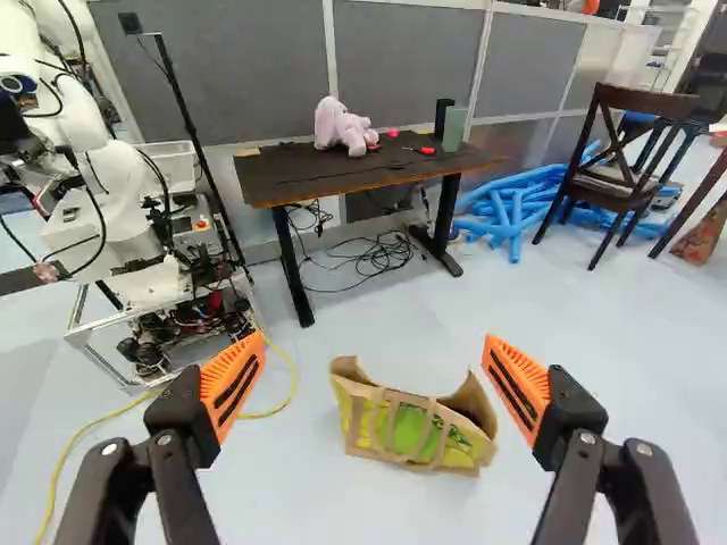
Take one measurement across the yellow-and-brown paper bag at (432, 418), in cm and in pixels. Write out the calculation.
True size ≈ 43.9 cm
Edge pixels: (338, 407), (495, 426)
Size in pixels = √((495 - 338)² + (426 - 407)²) = 158 px
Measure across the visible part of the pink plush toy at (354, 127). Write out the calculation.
True size ≈ 24.7 cm
Edge pixels: (315, 119), (377, 133)
Size in pixels = √((377 - 315)² + (133 - 119)²) = 64 px
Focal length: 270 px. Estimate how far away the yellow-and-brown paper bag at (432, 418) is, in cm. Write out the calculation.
Depth = focal length · true size / size in pixels = 270 · 43.9 / 158 = 75.0 cm
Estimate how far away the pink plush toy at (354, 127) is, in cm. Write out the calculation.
Depth = focal length · true size / size in pixels = 270 · 24.7 / 64 = 104.2 cm
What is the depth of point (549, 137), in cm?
198.1
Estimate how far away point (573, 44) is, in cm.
154.9
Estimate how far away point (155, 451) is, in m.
0.099
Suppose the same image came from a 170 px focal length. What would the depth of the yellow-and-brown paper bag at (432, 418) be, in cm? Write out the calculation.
Depth = focal length · true size / size in pixels = 170 · 43.9 / 158 = 47.2 cm
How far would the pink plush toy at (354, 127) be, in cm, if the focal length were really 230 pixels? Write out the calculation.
Depth = focal length · true size / size in pixels = 230 · 24.7 / 64 = 88.8 cm
